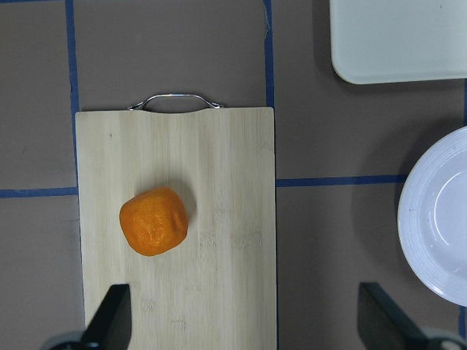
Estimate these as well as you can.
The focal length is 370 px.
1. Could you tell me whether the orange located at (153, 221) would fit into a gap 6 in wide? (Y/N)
Y
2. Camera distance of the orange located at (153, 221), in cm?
About 39.3 cm
